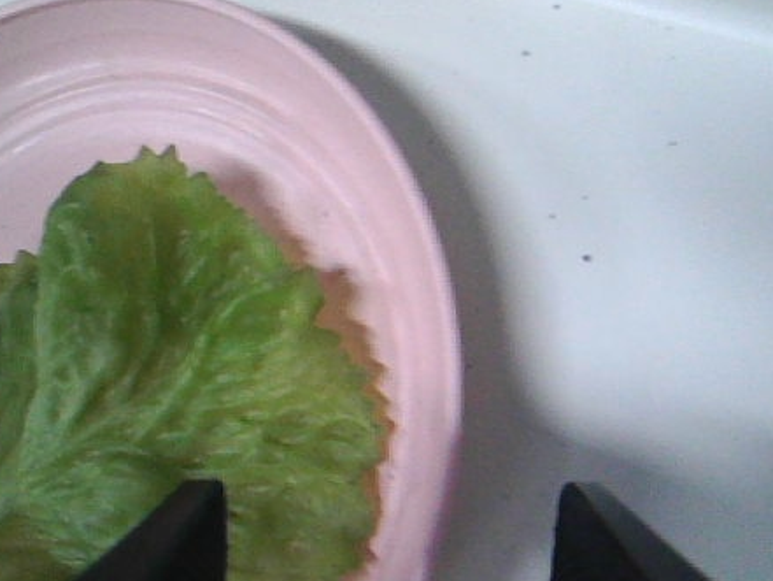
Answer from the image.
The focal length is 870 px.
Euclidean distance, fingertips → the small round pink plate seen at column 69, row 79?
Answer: 0.181 m
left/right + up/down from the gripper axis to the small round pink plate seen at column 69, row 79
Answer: 0.088 m to the left, then 0.049 m up
